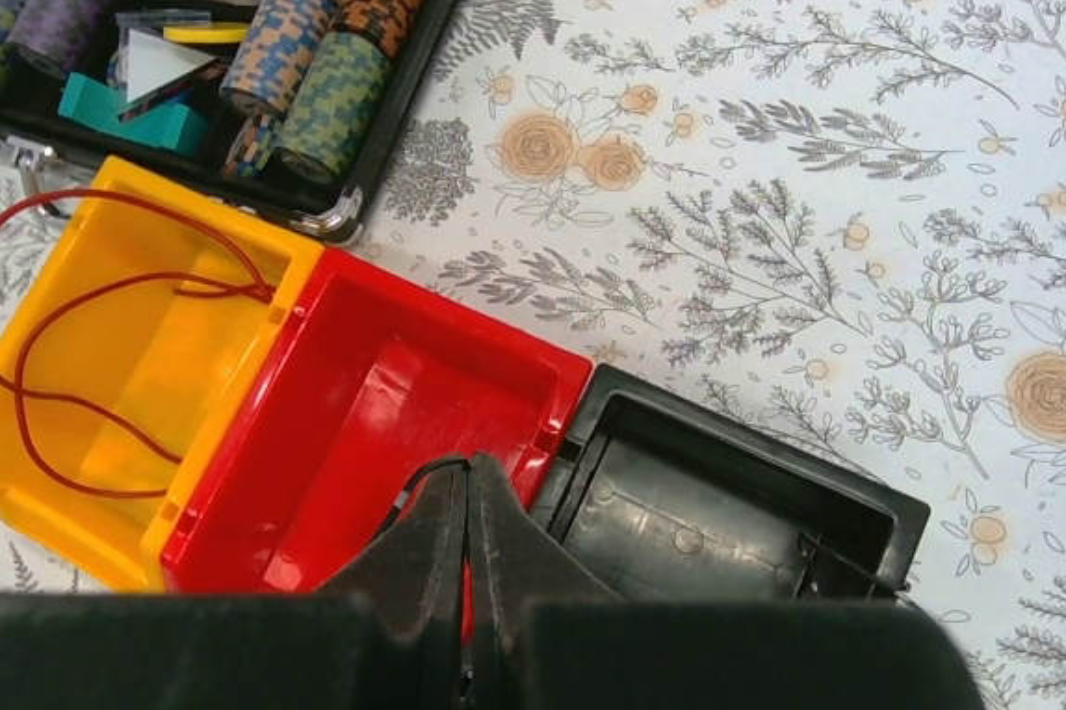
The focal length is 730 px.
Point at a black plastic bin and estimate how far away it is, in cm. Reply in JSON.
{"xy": [675, 500], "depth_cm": 32.4}
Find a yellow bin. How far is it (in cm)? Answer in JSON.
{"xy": [164, 359], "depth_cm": 38.7}
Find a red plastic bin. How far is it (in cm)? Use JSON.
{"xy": [387, 378], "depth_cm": 36.3}
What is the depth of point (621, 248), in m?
0.359
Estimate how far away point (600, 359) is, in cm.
34.8
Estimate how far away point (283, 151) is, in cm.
35.8
